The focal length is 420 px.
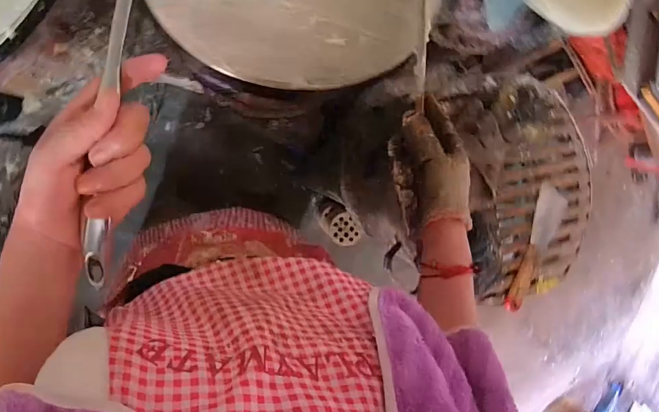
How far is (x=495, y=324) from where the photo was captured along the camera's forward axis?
62.84 inches

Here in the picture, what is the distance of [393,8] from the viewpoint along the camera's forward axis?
465 millimetres

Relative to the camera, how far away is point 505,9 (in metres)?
0.646

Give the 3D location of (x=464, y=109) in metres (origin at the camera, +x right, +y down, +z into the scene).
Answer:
(0.207, -0.143, 0.598)

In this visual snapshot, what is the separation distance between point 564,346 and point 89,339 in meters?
2.116

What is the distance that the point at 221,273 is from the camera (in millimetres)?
342

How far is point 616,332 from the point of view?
1.915 m

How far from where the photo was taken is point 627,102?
1165 millimetres

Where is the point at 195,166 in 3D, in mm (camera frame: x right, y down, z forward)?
(-392, -119, 1192)

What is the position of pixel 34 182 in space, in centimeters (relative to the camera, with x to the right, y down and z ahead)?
(-18.5, -1.7, 21.8)

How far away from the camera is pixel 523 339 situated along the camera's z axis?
1650 mm

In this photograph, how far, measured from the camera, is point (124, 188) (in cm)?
24.2

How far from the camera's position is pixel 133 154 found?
0.790ft
